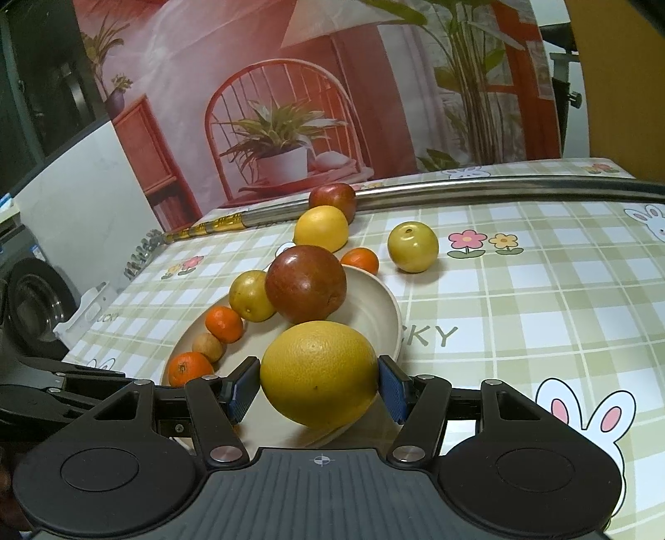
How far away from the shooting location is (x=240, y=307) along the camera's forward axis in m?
0.27

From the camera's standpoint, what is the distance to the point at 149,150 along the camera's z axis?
79.5 cm

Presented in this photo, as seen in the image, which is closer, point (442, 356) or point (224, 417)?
point (224, 417)

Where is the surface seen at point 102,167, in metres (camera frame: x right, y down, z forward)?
(-0.997, -0.569, 1.099)

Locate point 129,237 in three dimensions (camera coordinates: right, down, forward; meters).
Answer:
(-0.909, -0.257, 1.285)

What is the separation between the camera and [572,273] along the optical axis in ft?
0.66

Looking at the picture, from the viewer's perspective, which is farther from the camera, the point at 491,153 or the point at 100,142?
the point at 100,142

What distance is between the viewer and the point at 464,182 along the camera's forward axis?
0.35m

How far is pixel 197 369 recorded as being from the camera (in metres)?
0.22

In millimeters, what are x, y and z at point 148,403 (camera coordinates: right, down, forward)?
(-46, 31, 71)

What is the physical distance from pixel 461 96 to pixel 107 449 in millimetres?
775

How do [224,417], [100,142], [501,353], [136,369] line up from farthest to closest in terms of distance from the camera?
[100,142], [136,369], [501,353], [224,417]

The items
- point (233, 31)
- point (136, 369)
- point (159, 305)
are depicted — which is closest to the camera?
point (136, 369)

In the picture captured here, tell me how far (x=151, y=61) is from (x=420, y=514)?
102.4 centimetres

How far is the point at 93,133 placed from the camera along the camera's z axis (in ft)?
3.28

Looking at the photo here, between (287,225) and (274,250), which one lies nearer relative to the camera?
(274,250)

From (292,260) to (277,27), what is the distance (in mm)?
663

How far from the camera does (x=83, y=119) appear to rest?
2084 mm

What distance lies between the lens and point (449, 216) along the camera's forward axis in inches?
13.60

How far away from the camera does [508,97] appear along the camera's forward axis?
1.649ft

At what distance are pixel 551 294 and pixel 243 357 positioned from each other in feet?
0.86

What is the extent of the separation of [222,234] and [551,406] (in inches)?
21.69

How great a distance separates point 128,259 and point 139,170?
0.63 m
